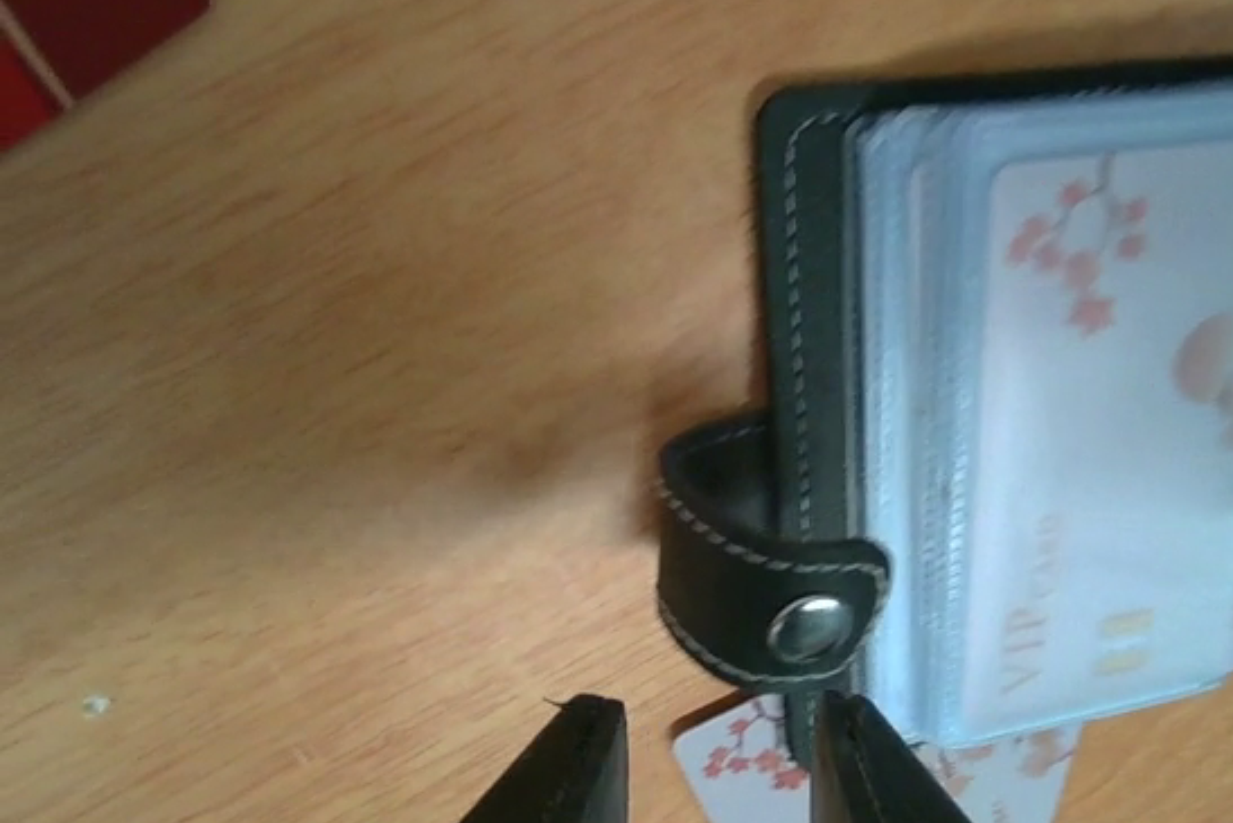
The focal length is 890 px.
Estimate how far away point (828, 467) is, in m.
0.121
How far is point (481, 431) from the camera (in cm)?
11.3
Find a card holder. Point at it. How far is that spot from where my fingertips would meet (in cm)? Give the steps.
Where the fingertips would meet: pixel (720, 743), depth ≈ 9.5 cm
Card holder: pixel (889, 179), depth ≈ 10.5 cm
Forward = object depth − fingertip depth = 10.5 − 9.5 = 1.0 cm
Right of the fingertips ≈ 2.0 cm
Down from the fingertips ≈ -6.4 cm
Straight-line distance = √(forward² + right² + down²) = √(1.0² + 2.0² + (-6.4)²) = 6.8 cm
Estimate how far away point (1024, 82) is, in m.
0.112
